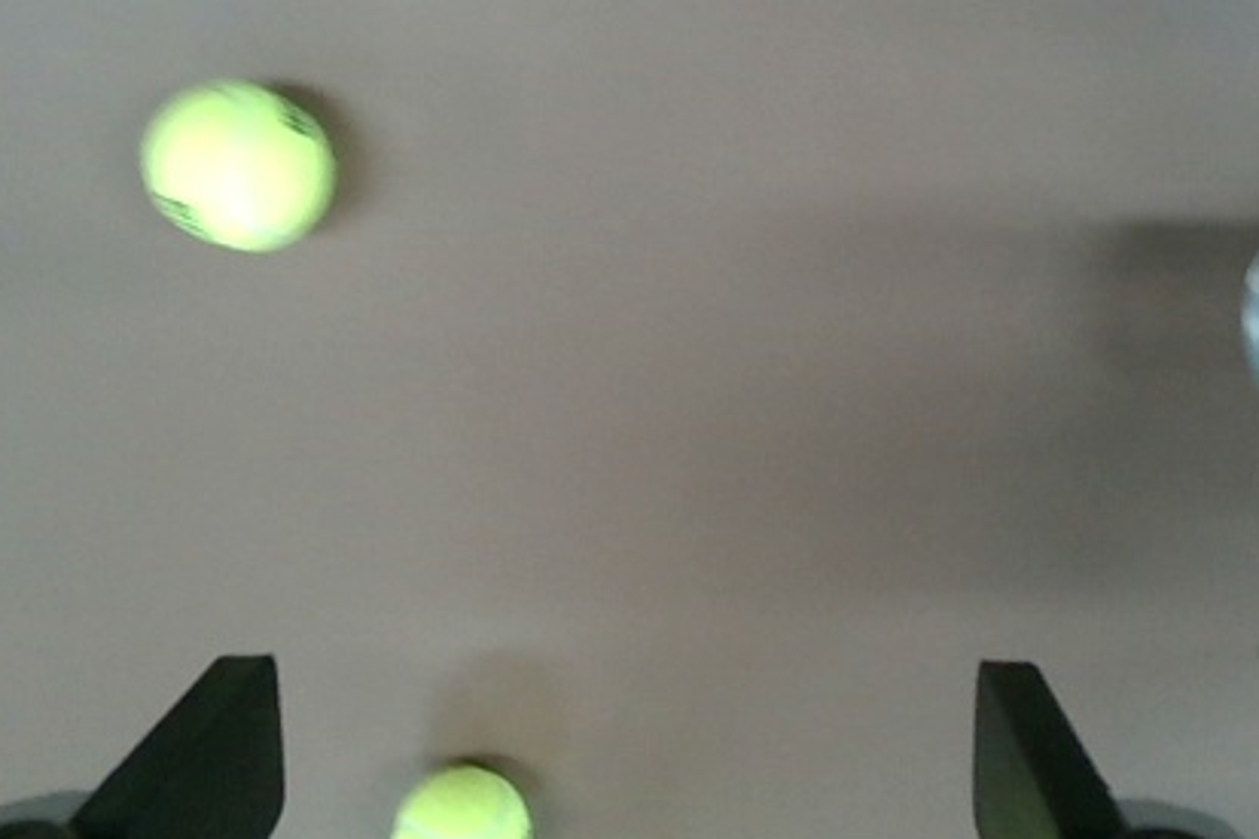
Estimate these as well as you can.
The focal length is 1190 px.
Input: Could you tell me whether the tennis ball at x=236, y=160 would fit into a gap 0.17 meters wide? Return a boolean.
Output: True
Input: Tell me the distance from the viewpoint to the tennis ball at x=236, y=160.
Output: 46.6 centimeters
